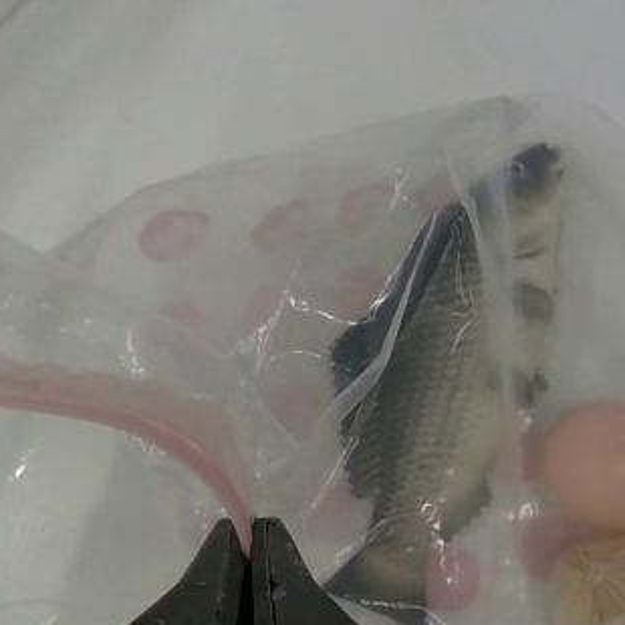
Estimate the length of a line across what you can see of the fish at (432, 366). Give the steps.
Physical size: about 7.1 cm
Endpoints: (349, 326), (508, 402)
Size in pixels = sqrt((508 - 349)^2 + (402 - 326)^2) = 176 px
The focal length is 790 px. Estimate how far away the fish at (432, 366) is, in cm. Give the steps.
Depth = focal length * physical size / size in pixels = 790 * 7.1 / 176 = 31.9 cm
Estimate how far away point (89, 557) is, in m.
0.34
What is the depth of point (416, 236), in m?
0.34
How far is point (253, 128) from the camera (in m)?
0.37
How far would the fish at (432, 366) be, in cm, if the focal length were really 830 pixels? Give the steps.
Depth = focal length * physical size / size in pixels = 830 * 7.1 / 176 = 33.5 cm
